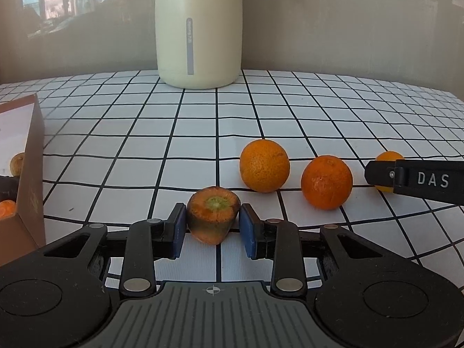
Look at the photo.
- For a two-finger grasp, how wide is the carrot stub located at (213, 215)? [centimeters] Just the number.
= 2.7
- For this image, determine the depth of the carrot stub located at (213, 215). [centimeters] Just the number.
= 13.4
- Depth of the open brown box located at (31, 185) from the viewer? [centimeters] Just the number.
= 15.1
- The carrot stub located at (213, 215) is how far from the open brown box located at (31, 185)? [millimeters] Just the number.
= 131
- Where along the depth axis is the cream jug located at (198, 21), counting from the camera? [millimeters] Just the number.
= 313
